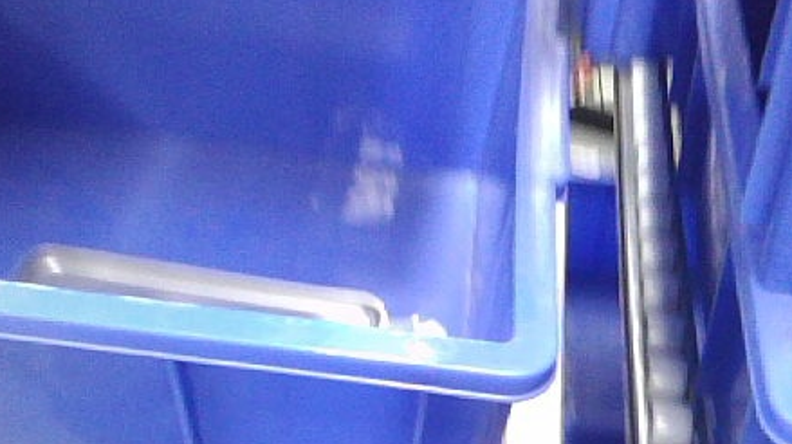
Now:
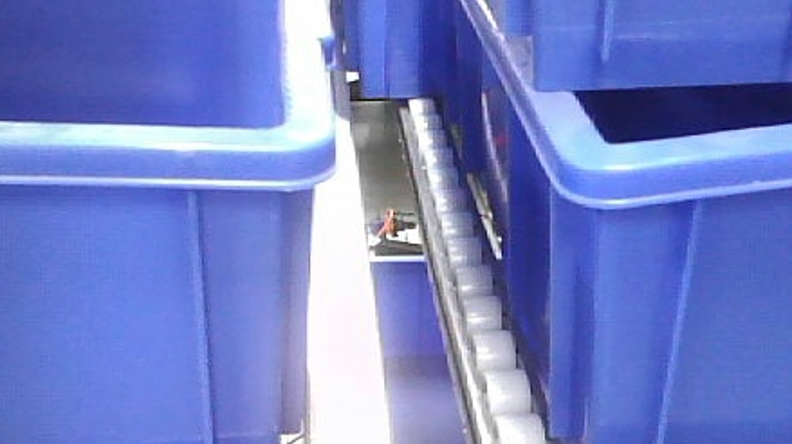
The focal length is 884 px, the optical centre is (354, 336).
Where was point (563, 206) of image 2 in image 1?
[763, 406]
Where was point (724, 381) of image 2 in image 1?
out of view
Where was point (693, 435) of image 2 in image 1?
out of view
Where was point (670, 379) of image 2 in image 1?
out of view
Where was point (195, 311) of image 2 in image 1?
out of view
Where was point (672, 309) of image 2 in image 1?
out of view
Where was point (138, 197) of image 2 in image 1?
[378, 383]
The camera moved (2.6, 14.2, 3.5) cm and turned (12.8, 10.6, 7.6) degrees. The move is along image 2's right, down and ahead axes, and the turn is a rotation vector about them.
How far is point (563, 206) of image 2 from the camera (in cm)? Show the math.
Same point in image 1: (763, 406)
Lens distortion: small
With the camera's turn undone = (763, 406) rotated by (-12.8, -10.6, -7.6) degrees = (607, 556)
Shift in y = 556 − 206 = 350 px
Pixels from centre = 556 − 336 = 220 px
Depth = (focal length × move down − pixels from centre × move ahead) ÷ shift = (884 × 14.2 − 220 × 3.5) ÷ 350 = (12552.8 − 770) ÷ 350 = 11782.8 ÷ 350 = 33.7 cm
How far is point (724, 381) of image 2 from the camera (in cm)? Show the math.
Same point in image 1: out of view, so can't triangulate
Estimated depth ≈ 35.4 cm
